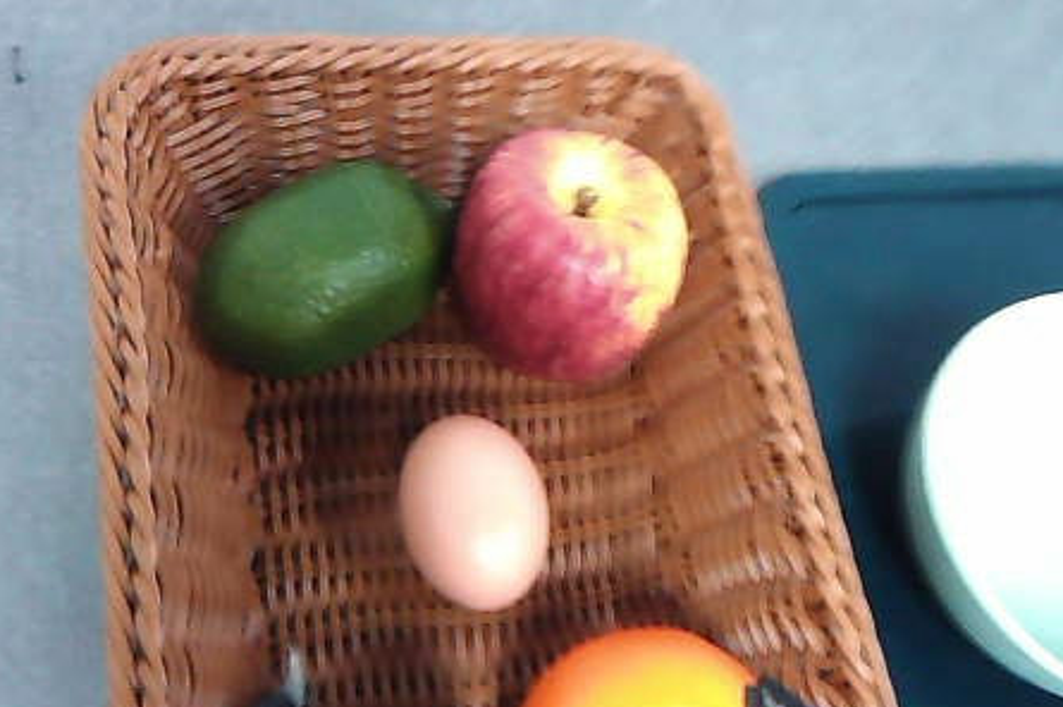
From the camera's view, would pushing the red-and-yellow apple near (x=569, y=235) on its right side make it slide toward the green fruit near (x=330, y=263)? Yes.
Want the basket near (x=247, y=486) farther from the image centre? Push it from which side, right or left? Right.
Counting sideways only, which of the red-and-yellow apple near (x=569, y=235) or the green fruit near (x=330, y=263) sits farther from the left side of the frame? The red-and-yellow apple.
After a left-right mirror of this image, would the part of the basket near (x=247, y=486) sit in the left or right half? Right.
